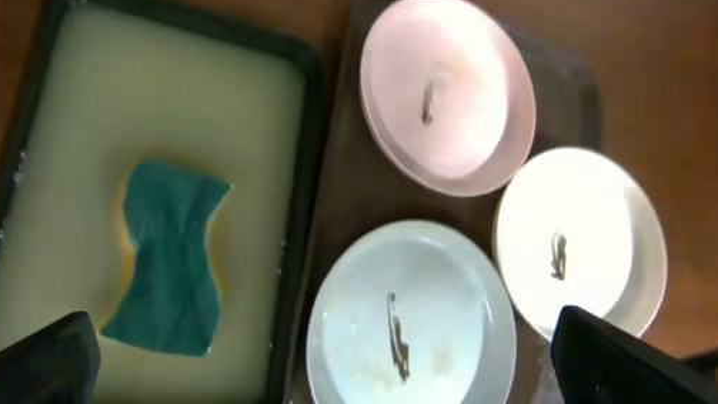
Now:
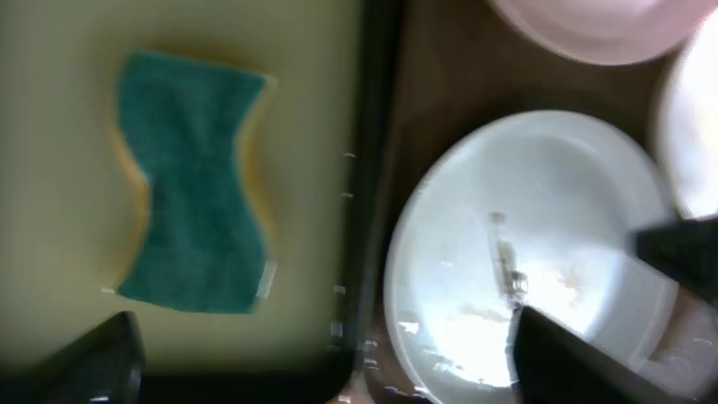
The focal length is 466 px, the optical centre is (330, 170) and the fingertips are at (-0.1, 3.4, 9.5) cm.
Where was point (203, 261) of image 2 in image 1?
[171, 313]
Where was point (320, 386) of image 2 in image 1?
out of view
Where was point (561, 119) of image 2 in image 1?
[431, 228]
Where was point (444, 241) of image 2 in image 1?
[351, 309]
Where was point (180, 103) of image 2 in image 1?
[169, 195]
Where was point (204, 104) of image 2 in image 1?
[186, 197]
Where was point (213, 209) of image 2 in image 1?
[183, 274]
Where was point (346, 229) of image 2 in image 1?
[277, 298]
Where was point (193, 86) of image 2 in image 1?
[180, 184]
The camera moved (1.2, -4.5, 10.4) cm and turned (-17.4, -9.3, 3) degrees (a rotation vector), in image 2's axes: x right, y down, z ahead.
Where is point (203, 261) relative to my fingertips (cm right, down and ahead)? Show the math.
Same point in image 1: (171, 313)
Lens distortion: small
With the camera's turn undone = (171, 313) rotated by (17.4, 9.3, -3) degrees = (261, 170)
Shift in y = 170 − 261 = -91 px
Pixels from centre = 170 − 170 = 0 px
Depth = (focal length × move down − pixels from centre × move ahead) ÷ shift = (466 × (-4.5) − 0 × 10.4) ÷ (-91) = (-2097 − 0) ÷ (-91) = -2097 ÷ (-91) = 23.0 cm
Right of the camera = (x − centre x) × depth ÷ focal length = (203 − 330) × 23.0 ÷ 466 = -6.3 cm
Down from the camera = (y − centre y) × depth ÷ focal length = (261 − 170) × 23.0 ÷ 466 = 4.5 cm
Offset = (right, down, depth) − fingertips = (-6.3, 4.5, 23.0) − (-0.1, 3.4, 9.5) = (-6.2, 1.1, 13.5) cm
Between the fingers? no
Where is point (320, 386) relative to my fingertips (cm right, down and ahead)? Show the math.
Same point in image 1: out of view, so can't triangulate
Depth ≈ 26.1 cm
Right of the camera = (x − centre x) × depth ÷ focal length = (320 − 330) × 26.1 ÷ 466 = -0.6 cm
Down from the camera = (y − centre y) × depth ÷ focal length = (386 − 170) × 26.1 ÷ 466 = 12.1 cm
Offset = (right, down, depth) − fingertips = (-0.6, 12.1, 26.1) − (-0.1, 3.4, 9.5) = (-0.5, 8.7, 16.6) cm
Between the fingers? no
